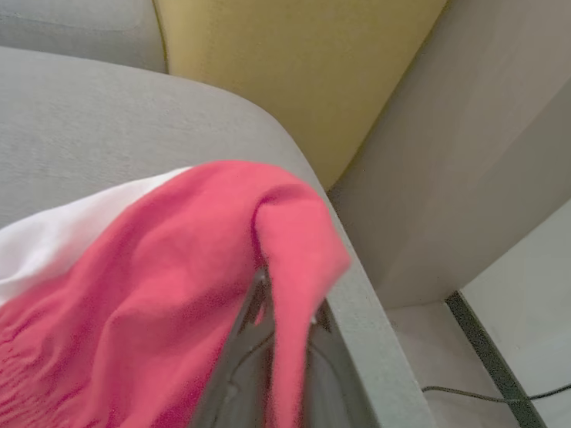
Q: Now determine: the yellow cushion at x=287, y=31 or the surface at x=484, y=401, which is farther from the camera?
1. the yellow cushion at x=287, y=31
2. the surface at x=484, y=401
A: 2
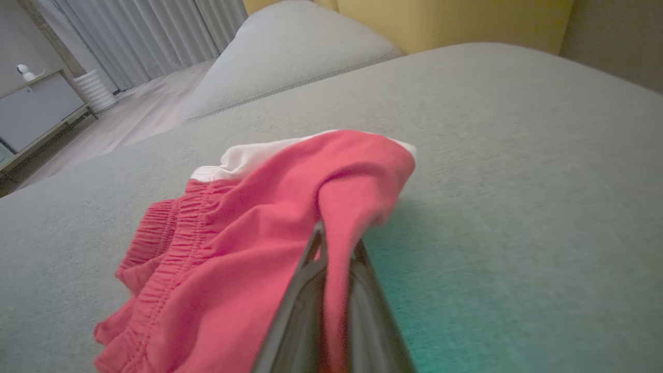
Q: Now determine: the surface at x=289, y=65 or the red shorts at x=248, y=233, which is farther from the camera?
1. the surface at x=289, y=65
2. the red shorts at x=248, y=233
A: 1
